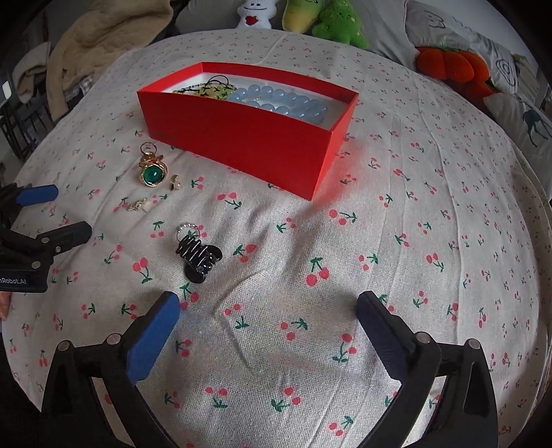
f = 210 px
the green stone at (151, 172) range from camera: 0.144 m.
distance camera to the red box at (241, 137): 0.131 m.
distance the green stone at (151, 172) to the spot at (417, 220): 0.213 m.
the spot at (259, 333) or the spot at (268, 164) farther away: The spot at (268, 164).
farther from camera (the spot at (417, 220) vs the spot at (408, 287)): The spot at (417, 220).
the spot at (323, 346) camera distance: 0.091 m.
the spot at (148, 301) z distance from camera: 0.102 m.
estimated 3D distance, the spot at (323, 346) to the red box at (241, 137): 0.134 m.
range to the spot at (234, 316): 0.099 m.
